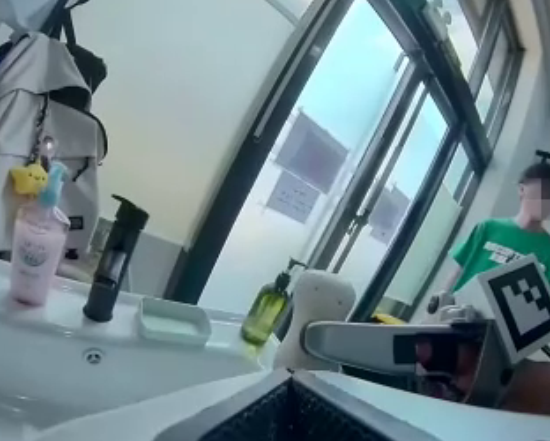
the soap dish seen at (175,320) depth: 0.432 m
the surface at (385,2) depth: 1.328 m
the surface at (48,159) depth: 0.446 m
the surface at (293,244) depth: 1.596 m
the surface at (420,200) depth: 2.097 m
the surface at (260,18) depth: 1.081 m
